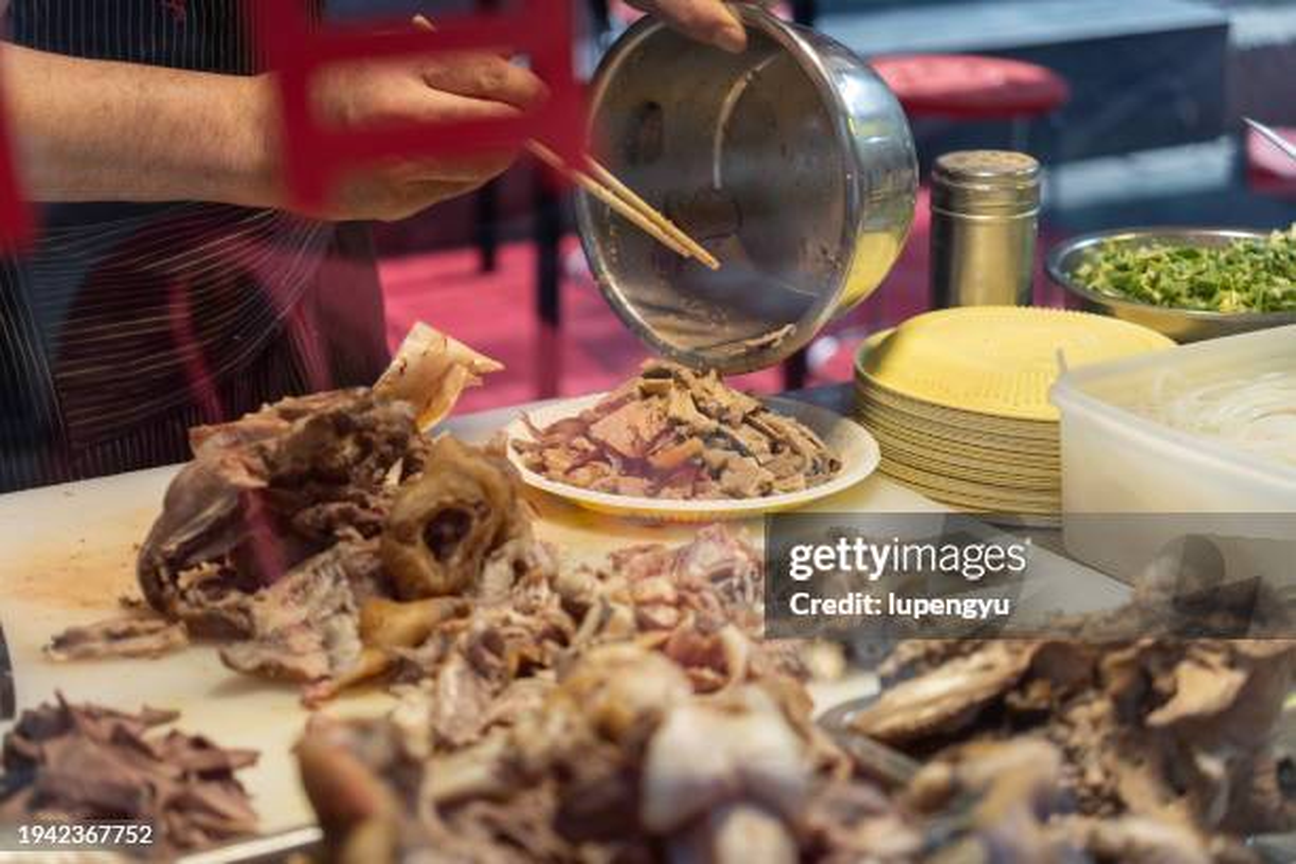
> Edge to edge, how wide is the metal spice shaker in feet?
Around 0.2 feet.
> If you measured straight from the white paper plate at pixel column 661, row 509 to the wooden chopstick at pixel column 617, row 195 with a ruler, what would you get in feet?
Around 0.7 feet.
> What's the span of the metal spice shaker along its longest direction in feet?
Around 0.3 feet.
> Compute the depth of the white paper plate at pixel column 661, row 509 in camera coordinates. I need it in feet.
Around 5.0 feet.
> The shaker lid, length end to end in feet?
Around 0.2 feet.
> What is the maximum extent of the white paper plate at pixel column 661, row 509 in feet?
Around 0.7 feet.
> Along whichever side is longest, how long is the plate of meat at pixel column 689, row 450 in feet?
Around 0.7 feet.
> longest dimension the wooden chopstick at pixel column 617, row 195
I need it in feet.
Around 0.7 feet.
